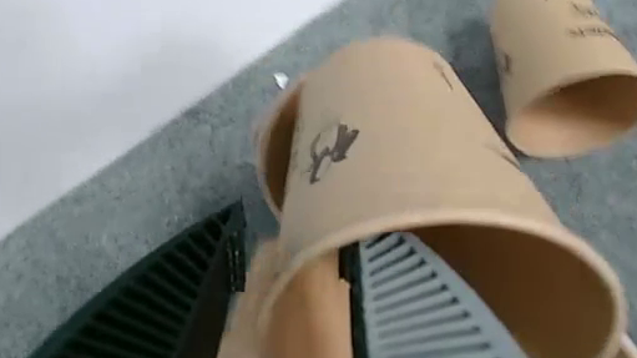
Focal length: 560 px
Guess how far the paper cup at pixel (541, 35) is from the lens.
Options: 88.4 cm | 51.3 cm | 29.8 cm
29.8 cm
